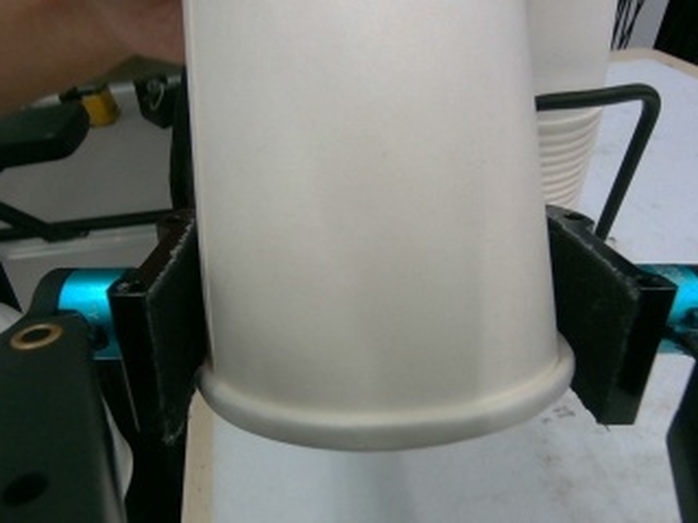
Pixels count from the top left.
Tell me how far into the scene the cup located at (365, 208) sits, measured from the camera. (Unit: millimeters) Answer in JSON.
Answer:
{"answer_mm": 73}
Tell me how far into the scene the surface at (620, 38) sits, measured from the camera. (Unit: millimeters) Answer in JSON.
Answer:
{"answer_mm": 1146}
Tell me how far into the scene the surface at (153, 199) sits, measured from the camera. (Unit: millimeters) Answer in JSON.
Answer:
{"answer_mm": 1529}
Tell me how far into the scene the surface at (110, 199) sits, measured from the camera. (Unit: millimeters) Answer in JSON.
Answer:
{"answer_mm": 1553}
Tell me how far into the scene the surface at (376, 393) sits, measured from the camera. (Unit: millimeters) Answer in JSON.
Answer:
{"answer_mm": 74}
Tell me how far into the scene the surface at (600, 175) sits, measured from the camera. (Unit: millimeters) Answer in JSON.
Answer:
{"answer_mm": 379}
